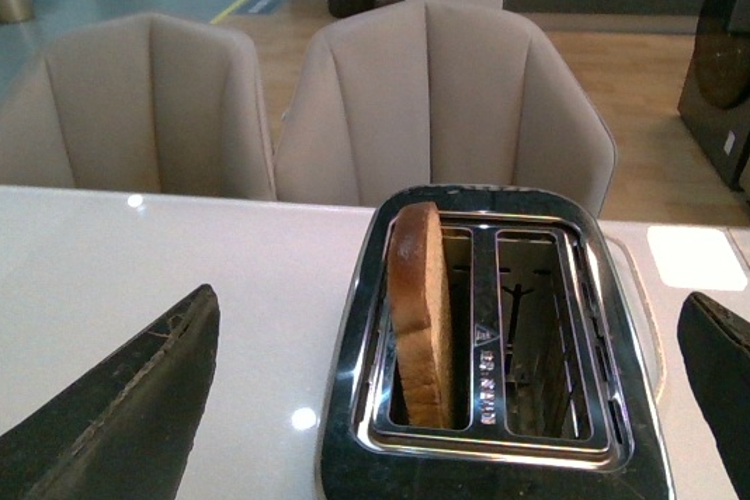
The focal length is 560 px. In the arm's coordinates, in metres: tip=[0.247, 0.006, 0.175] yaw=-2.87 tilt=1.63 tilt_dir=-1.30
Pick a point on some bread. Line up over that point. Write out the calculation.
Bread: at (419, 311)
Going straight down, the gripper lands: below the image
Gap right in the image ≈ -0.003 m
Gap up in the image ≈ 0.120 m
Image right, in the arm's axes = (cos(yaw), sin(yaw)) = (cos(-2.87), sin(-2.87)) = (-0.963, -0.268)
Image up, in the arm's axes = (-sin(yaw), cos(yaw)) = (0.268, -0.963)
Move = gap right * image right + gap up * image up = -0.003 * (-0.963, -0.268) + 0.120 * (0.268, -0.963) = (0.035, -0.115) m
New position = tip + move = (0.247, 0.006) + (0.035, -0.115) = (0.282, -0.109) m
Distance to move = sqrt(0.035^2 + (-0.115)^2) = 0.120 m
Lined up before the move (within 0.02 m)? 0.120 >= 0.02, so no
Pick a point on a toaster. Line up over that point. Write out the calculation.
Toaster: at (493, 458)
Going straight down, the gripper lands: below the image
Gap right in the image ≈ 0.027 m
Gap up in the image ≈ 0.074 m
Image right, in the arm's axes = (cos(yaw), sin(yaw)) = (cos(-2.87), sin(-2.87)) = (-0.963, -0.268)
Image up, in the arm's axes = (-sin(yaw), cos(yaw)) = (0.268, -0.963)
Move = gap right * image right + gap up * image up = 0.027 * (-0.963, -0.268) + 0.074 * (0.268, -0.963) = (-0.006, -0.078) m
New position = tip + move = (0.247, 0.006) + (-0.006, -0.078) = (0.241, -0.072) m
Distance to move = sqrt((-0.006)^2 + (-0.078)^2) = 0.078 m
Lined up before the move (within 0.02 m)? 0.078 >= 0.02, so no
